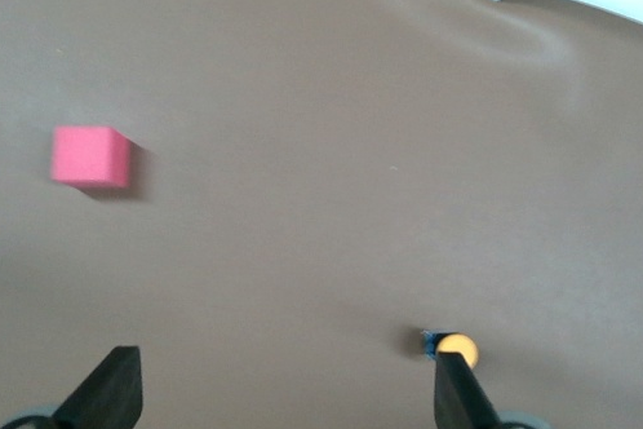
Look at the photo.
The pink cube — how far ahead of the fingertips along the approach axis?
37.2cm
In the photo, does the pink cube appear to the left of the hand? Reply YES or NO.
YES
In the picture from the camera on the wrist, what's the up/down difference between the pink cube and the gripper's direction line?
6.4cm up
